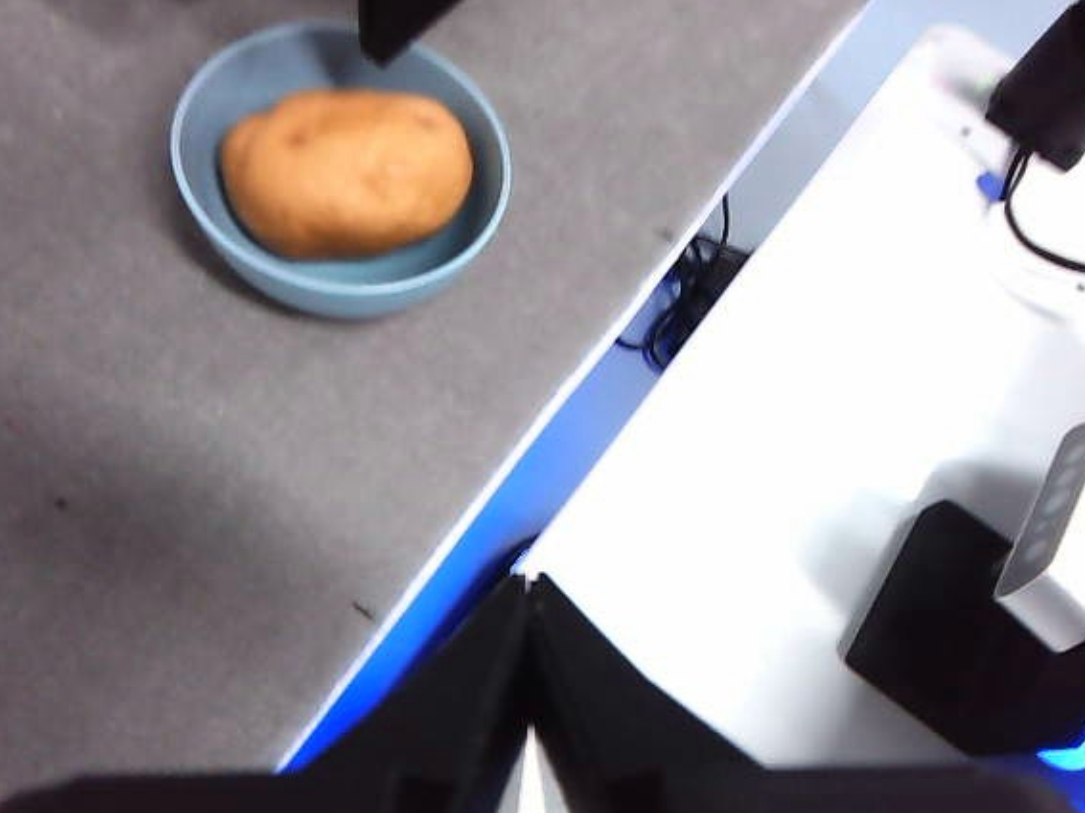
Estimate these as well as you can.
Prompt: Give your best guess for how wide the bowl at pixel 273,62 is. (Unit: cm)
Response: 12.2 cm

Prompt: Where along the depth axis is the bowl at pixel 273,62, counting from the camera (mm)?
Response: 337 mm

